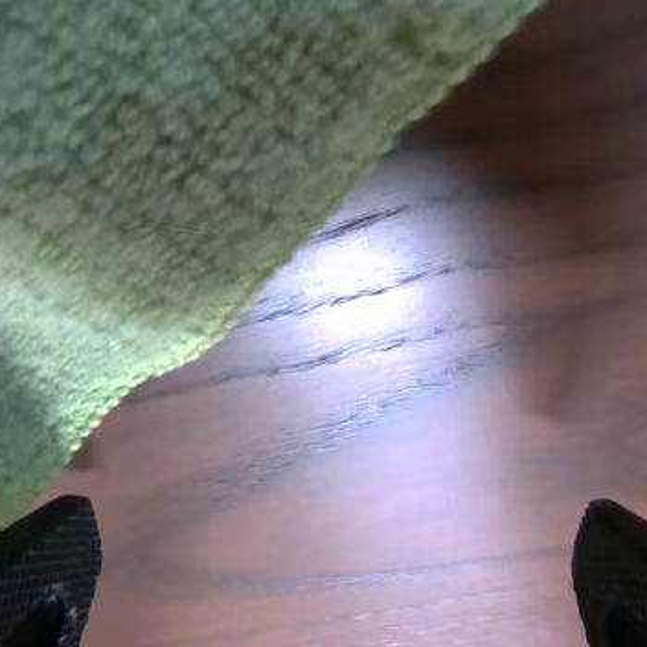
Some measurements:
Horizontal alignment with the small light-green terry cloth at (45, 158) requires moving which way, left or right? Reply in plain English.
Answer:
With the gripper as reference, the small light-green terry cloth at (45, 158) sits to the left.
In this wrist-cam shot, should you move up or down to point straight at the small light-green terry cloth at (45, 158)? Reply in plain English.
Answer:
For the jaws to point directly at the small light-green terry cloth at (45, 158), the camera frame direction is up.
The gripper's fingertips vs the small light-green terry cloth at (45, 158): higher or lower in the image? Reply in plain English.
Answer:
The gripper's fingertips are lower in the image.
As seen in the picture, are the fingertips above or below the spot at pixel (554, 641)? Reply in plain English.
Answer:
The fingertips appear above the spot at pixel (554, 641) in the picture.
